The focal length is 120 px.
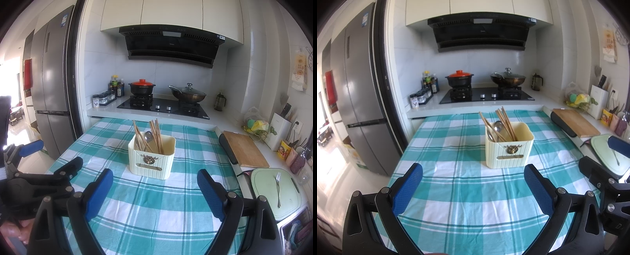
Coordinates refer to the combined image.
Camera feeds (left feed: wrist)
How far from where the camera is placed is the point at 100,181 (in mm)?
99

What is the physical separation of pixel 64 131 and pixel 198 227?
1.306 m

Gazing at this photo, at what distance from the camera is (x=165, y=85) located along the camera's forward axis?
125.6cm

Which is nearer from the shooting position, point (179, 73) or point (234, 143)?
point (234, 143)

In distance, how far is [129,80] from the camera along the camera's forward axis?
127.2 centimetres

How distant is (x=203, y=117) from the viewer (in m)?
0.894

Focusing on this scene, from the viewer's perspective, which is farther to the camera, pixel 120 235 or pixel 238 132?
pixel 238 132

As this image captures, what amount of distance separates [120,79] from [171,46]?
69.2 cm

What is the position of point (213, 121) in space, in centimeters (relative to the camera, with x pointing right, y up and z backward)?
(46.5, 11.4, -86.2)

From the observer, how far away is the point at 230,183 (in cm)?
42.1

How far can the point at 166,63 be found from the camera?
44.43 inches

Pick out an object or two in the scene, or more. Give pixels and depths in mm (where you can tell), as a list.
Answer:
- thin steel fork (278, 191)
- wooden chopping board (245, 148): 513 mm
- pale green board (262, 188)

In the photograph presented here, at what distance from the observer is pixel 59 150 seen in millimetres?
1149

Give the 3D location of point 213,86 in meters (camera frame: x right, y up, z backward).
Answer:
(0.663, 0.551, -1.159)

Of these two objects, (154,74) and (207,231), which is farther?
(154,74)

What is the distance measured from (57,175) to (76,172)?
29mm

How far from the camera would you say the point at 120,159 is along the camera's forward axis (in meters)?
0.522

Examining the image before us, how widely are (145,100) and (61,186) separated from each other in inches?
40.28
